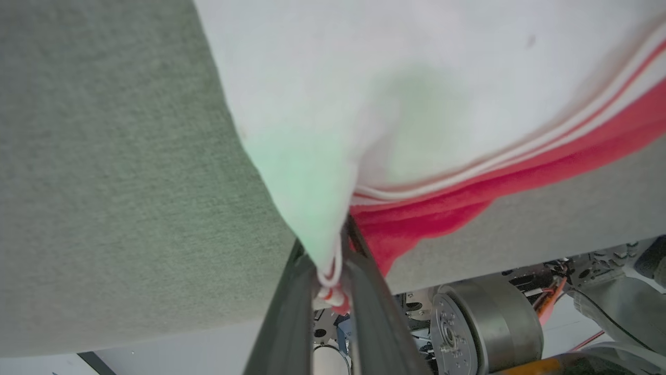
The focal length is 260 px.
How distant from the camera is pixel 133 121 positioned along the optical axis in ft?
0.274

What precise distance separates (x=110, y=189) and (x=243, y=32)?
0.084 m

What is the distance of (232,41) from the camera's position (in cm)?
6.5

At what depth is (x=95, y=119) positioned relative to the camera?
0.271 feet

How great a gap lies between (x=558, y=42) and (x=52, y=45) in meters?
0.148

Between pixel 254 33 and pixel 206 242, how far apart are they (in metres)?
0.090

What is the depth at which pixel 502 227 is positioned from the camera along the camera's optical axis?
12.8 centimetres

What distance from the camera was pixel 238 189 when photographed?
9.8 cm

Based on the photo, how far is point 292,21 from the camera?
64mm

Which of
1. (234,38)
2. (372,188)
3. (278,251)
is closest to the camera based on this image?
(234,38)

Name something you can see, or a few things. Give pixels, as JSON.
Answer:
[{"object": "pale floor", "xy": [171, 360]}]

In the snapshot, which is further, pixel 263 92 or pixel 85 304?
pixel 85 304

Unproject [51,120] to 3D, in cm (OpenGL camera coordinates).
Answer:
(-9.5, 2.0, -8.2)

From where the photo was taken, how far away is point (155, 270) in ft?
0.403

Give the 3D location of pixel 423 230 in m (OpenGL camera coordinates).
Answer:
(0.037, -0.021, -0.104)

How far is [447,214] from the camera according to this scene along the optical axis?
10.2 centimetres

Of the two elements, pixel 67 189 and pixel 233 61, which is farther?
pixel 67 189

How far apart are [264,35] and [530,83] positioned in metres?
0.078
